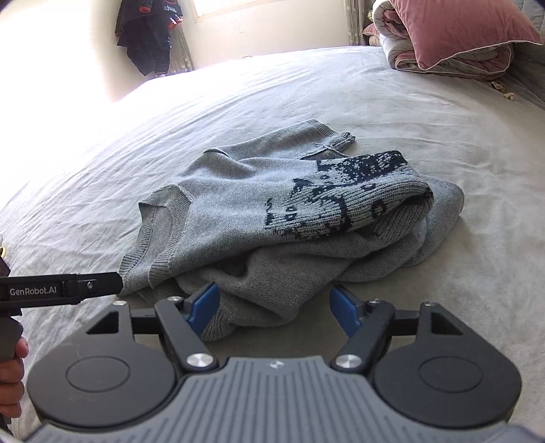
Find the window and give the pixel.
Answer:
(217, 7)

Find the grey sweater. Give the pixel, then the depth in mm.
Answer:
(272,211), 179 mm

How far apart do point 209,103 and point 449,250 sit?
2.097ft

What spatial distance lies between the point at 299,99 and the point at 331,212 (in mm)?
426

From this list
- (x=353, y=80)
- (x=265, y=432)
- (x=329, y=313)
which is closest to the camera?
(x=265, y=432)

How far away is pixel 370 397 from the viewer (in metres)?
0.04

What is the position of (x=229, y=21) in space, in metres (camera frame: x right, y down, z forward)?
(-0.421, -1.911, 1.755)

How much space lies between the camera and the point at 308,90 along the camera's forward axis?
528mm

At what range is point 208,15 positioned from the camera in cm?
171.9

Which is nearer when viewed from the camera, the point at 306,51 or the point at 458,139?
the point at 458,139

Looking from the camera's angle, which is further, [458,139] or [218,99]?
[218,99]

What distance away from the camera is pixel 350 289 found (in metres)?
0.18

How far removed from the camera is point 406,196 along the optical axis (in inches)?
5.75

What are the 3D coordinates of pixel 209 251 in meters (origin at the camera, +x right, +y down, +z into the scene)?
(-0.045, 0.018, 0.172)

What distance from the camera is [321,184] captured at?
0.19 meters

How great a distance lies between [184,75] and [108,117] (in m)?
0.51

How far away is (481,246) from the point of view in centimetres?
17.1

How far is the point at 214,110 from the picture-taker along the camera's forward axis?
544mm
